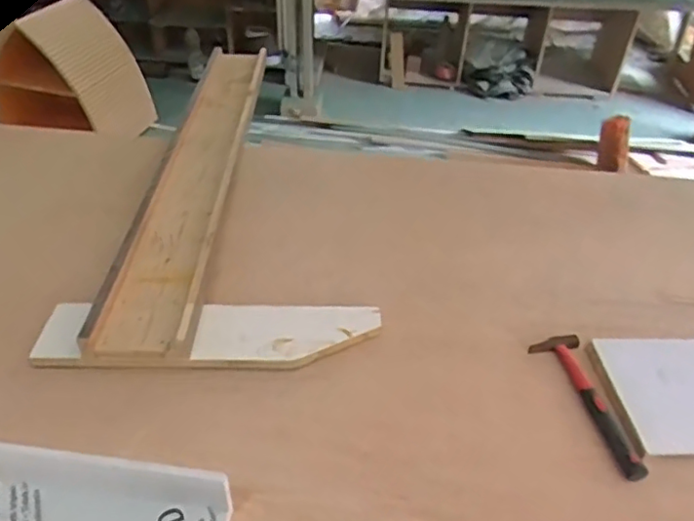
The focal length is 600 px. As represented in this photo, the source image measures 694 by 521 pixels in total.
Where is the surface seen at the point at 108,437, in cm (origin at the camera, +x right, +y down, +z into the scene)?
(-31.3, 23.2, 78.7)

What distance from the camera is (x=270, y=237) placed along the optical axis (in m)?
1.269

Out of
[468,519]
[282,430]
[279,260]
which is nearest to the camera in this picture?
[468,519]

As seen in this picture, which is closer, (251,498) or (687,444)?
(251,498)

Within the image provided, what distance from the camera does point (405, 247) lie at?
1202mm

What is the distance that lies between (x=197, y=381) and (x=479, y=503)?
40.9 centimetres

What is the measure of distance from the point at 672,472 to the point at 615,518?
0.102 metres

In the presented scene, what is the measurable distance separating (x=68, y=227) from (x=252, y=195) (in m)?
0.371

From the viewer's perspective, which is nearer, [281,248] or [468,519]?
[468,519]

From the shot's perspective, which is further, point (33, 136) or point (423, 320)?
point (33, 136)

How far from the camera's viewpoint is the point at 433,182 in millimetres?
1354

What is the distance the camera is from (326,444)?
0.801 meters

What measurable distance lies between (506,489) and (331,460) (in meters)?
0.223

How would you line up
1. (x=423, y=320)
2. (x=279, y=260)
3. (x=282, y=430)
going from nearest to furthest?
(x=282, y=430), (x=423, y=320), (x=279, y=260)

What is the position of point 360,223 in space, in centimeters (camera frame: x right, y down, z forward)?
(2.9, -8.0, 131.1)

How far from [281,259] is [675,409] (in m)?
0.744

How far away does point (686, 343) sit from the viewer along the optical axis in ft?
2.992

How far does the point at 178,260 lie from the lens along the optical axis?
105.9cm

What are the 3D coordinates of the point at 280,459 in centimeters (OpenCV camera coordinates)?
(-8.7, 25.8, 78.1)

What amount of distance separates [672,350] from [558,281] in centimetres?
24.1

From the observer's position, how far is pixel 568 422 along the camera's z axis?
825 mm

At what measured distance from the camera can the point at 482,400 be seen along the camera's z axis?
0.861 metres

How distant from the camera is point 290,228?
4.237ft
